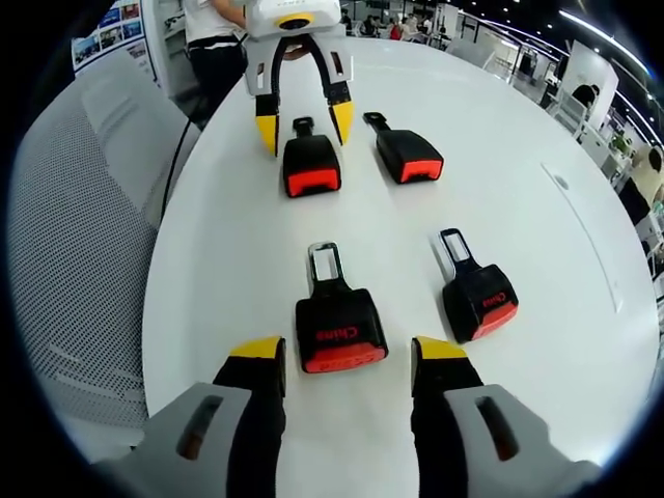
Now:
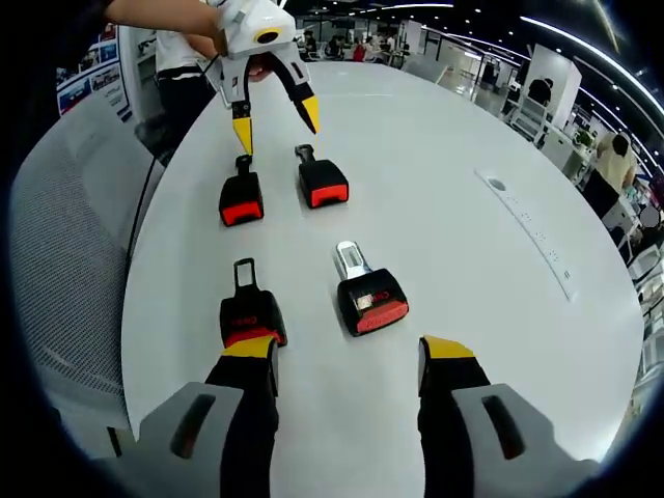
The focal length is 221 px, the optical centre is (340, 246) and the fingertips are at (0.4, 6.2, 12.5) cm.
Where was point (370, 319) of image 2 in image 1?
[487, 325]
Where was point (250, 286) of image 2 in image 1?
[335, 282]
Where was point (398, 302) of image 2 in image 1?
[513, 305]
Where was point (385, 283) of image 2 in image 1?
[499, 283]
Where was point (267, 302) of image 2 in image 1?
[366, 305]
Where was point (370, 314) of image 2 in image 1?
[487, 320]
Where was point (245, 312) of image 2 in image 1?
[338, 321]
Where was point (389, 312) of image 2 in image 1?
[504, 317]
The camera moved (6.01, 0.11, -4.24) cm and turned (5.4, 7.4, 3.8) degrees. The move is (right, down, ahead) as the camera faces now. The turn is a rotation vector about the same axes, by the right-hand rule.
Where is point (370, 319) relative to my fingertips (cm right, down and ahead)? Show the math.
Match in image 1: (487, 325)
Lens distortion: too large to triangulate
Estimated depth ≈ 15.9 cm
Right of the camera ≈ 2.3 cm
Down from the camera ≈ 5.5 cm
Offset = (right, down, depth) - fingertips = (2.3, 5.5, 15.9) - (0.4, 6.2, 12.5) = (1.9, -0.7, 3.4) cm
Is that point where the fingertips would close? no
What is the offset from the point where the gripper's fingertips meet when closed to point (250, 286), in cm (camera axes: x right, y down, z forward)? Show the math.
Match in image 1: (335, 282)
Lens distortion: too large to triangulate
Estimated depth ≈ 18.8 cm
Right of the camera ≈ -8.2 cm
Down from the camera ≈ 3.7 cm
Offset = (right, down, depth) - fingertips = (-8.2, 3.7, 18.8) - (0.4, 6.2, 12.5) = (-8.6, -2.5, 6.3) cm
Is that point where the fingertips would close? no
